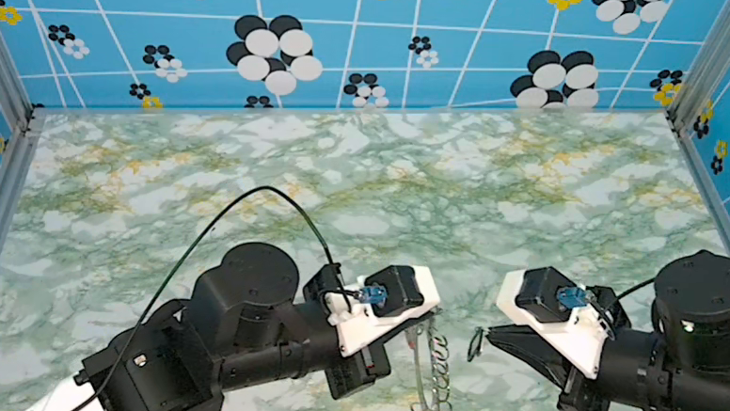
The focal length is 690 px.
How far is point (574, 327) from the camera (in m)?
0.484
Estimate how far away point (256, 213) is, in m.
1.083
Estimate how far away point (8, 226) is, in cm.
108.8
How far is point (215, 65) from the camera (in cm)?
118.8
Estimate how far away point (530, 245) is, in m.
1.055
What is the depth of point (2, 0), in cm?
108.3
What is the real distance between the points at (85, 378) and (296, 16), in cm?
76.5
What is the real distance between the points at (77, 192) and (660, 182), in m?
0.945
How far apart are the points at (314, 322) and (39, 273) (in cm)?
62.6
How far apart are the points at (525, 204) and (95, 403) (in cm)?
80.6
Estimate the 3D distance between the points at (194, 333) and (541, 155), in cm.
83.1
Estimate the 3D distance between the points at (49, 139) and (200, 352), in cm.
80.9
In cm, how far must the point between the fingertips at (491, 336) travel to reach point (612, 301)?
10.8
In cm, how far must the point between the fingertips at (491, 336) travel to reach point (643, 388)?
14.0
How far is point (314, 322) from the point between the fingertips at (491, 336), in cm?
16.9
